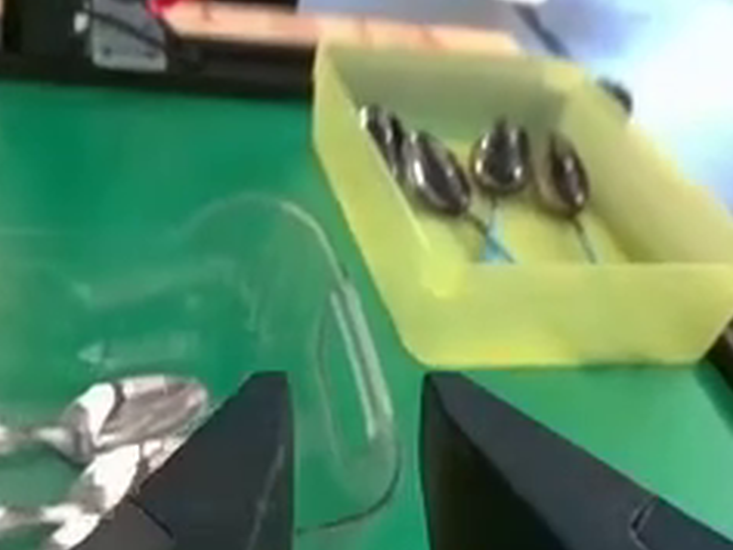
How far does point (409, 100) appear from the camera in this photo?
0.684 meters

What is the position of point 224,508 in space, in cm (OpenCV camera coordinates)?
(-1.0, 1.7, 7.3)

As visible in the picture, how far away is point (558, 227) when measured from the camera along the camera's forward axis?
638 mm

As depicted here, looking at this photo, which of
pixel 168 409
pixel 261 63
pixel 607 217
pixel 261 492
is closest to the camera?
pixel 261 492

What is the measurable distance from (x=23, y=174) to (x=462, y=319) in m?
0.269

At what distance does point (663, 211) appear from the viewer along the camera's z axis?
591 mm

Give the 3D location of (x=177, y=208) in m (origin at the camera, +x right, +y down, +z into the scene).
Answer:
(-0.109, -0.038, 0.572)

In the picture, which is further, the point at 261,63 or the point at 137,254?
the point at 261,63

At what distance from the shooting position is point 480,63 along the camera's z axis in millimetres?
697

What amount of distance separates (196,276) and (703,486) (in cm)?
26.1

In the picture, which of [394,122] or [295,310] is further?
[394,122]

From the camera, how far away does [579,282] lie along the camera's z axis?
490mm

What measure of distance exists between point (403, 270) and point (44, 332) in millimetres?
172

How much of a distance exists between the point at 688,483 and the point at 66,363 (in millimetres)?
282

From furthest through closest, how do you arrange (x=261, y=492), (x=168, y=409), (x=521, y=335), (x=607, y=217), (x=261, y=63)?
(x=261, y=63)
(x=607, y=217)
(x=521, y=335)
(x=168, y=409)
(x=261, y=492)

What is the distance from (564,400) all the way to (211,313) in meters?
0.176

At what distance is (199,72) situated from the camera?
692 millimetres

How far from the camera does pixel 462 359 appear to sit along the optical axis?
500 millimetres

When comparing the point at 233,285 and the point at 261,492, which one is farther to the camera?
the point at 233,285

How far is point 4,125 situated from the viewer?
0.613 meters

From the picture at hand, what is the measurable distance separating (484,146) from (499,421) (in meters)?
0.588

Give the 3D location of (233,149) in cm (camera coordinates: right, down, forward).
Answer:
(-8.6, -8.1, 64.4)

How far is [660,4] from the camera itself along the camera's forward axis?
398.9cm
